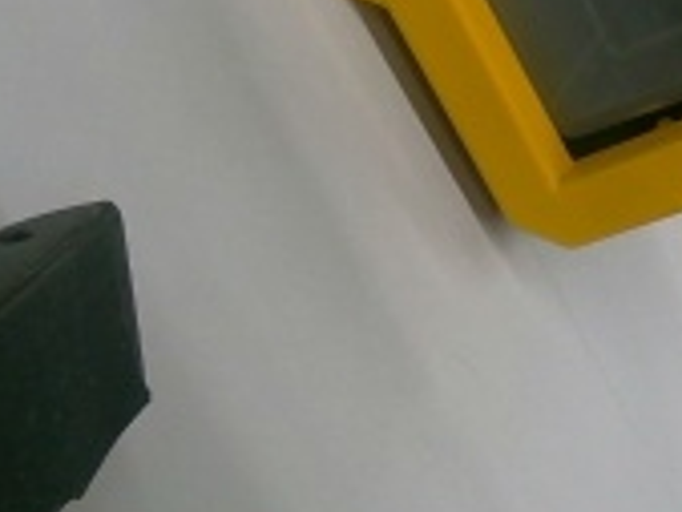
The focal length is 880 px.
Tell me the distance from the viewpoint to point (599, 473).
22.5 cm
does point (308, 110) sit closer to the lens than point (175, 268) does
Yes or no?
no
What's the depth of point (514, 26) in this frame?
19.3 cm
